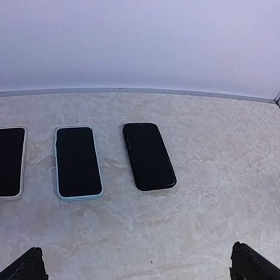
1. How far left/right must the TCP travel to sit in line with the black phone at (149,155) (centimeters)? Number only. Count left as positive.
-2.8
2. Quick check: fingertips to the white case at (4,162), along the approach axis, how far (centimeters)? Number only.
23.9
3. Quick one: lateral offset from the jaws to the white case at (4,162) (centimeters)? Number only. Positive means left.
+23.0
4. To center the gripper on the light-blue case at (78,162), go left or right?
left
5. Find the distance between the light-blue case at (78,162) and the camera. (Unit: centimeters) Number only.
37.5
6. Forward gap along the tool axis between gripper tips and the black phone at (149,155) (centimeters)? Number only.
31.1
